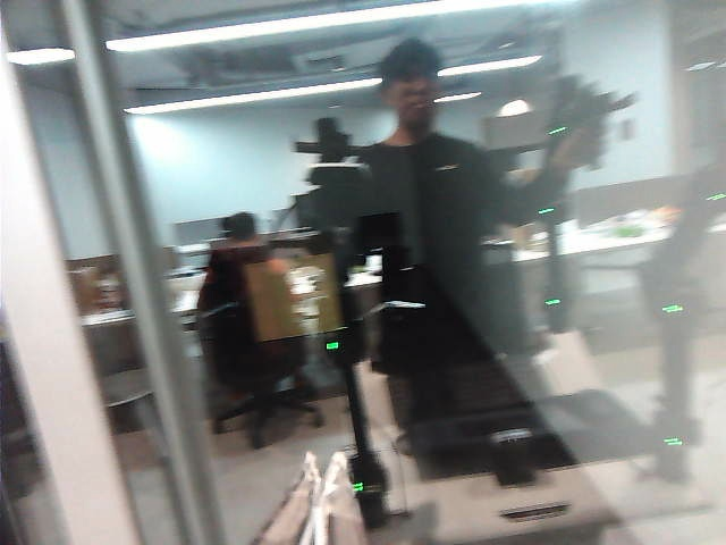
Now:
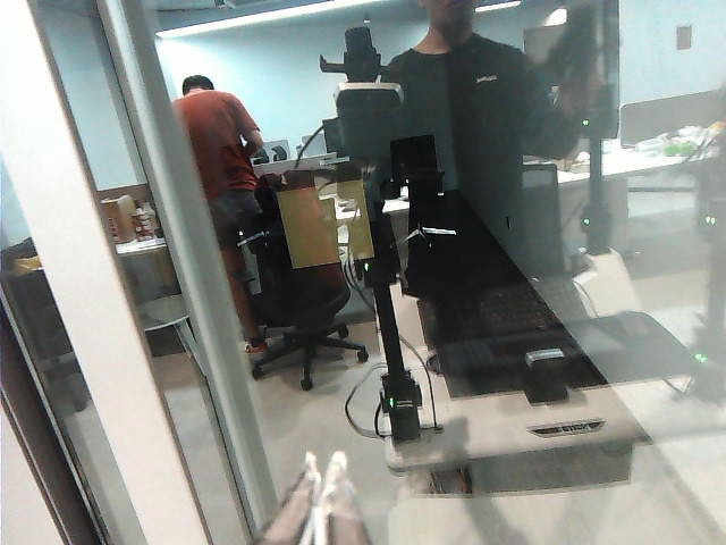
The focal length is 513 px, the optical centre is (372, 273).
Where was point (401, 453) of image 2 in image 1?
[370, 541]
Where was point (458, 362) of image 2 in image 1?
[428, 443]
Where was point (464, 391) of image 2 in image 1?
[434, 473]
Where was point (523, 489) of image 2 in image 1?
out of view
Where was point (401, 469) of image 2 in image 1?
out of view
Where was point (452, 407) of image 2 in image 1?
[421, 490]
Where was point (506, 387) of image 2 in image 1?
[476, 469]
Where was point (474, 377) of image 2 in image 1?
[444, 459]
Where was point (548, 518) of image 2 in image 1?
out of view
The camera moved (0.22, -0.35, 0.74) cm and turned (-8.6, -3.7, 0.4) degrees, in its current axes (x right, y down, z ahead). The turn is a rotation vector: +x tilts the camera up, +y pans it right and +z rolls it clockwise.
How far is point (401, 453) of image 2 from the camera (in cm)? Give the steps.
Match in image 1: (370, 541)
Lens distortion: small
Corrected for the turn = (370, 541) rotated by (8.6, 3.7, -0.4) degrees = (404, 450)
Shift in x = 404 - 401 = 3 px, too small to triangulate
Depth ~ 104.3 cm
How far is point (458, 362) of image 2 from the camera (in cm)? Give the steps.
Match in image 1: (428, 443)
Lens distortion: small
Corrected for the turn = (428, 443) rotated by (8.6, 3.7, -0.4) degrees = (460, 362)
Shift in x = 460 - 458 = 2 px, too small to triangulate
Depth ~ 125.2 cm
